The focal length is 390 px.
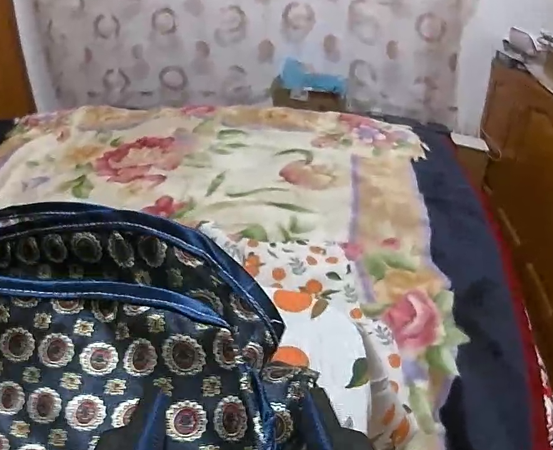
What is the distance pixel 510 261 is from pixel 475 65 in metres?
1.380

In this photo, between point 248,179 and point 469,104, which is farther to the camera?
point 469,104

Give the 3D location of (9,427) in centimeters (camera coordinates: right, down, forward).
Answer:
(-10.5, 7.6, 11.0)

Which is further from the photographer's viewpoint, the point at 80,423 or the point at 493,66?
the point at 493,66

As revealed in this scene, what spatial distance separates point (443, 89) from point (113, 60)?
1667 mm

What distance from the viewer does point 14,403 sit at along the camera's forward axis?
0.116 meters

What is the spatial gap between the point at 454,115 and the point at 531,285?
93.4 cm

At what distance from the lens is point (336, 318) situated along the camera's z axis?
203mm

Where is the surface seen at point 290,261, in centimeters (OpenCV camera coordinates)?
(2.3, 5.8, 62.1)

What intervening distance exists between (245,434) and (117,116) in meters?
1.318

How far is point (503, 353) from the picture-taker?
49.6 cm

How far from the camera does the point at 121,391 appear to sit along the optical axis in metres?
0.125

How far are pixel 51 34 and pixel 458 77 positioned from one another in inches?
83.50

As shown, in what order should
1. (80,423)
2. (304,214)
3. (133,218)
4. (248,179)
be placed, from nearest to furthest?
(80,423) → (133,218) → (304,214) → (248,179)

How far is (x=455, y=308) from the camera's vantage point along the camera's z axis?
0.567m

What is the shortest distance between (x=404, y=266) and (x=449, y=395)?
0.826ft

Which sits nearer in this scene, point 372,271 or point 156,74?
point 372,271

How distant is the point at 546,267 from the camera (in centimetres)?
115.2

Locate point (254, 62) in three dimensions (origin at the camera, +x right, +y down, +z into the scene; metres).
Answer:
(-0.088, -0.804, 1.793)

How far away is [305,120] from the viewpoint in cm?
116.7

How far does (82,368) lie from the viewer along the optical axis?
129mm

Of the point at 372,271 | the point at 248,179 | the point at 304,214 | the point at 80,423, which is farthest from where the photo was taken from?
the point at 248,179

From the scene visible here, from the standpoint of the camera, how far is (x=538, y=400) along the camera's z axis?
0.439 m
